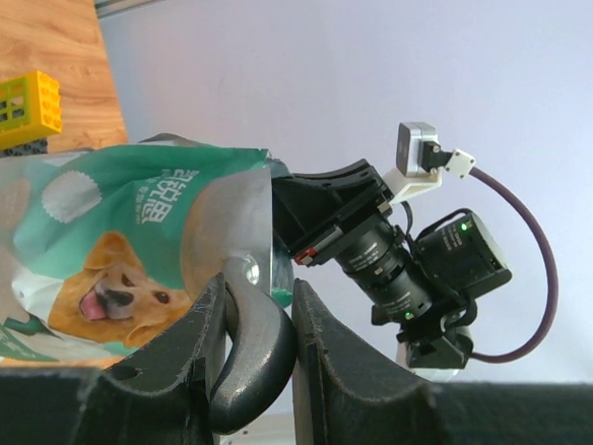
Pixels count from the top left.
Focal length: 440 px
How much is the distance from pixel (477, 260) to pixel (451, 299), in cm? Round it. 5 centimeters or so.
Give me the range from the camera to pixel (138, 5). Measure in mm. It's roughly 848 millimeters from the lens.
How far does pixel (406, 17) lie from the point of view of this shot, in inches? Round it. 32 inches, roughly.
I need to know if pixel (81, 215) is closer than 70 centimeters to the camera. yes
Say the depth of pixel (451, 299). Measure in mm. Looks like 411 millimeters.
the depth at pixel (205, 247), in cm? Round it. Close to 18 centimeters.
